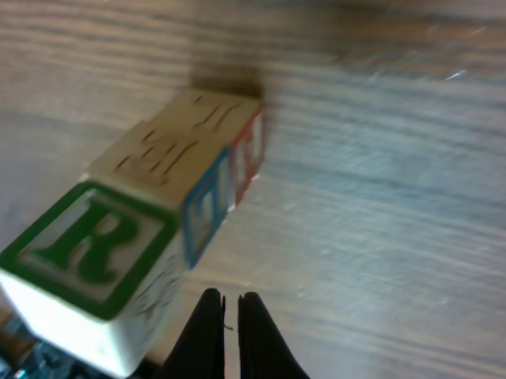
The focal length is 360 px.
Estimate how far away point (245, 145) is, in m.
0.121
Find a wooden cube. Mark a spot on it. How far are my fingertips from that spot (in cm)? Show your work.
Where the fingertips would meet: pixel (240, 309), depth ≈ 9.5 cm
Wooden cube: pixel (86, 272), depth ≈ 7.6 cm
Forward = object depth - fingertip depth = 7.6 - 9.5 = -1.9 cm
Right of the fingertips ≈ -3.2 cm
Down from the fingertips ≈ -1.5 cm
Straight-line distance = √(forward² + right² + down²) = √((-1.9)² + (-3.2)² + (-1.5)²) = 4.0 cm
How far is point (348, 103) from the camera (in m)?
0.117
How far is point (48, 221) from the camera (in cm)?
8.4
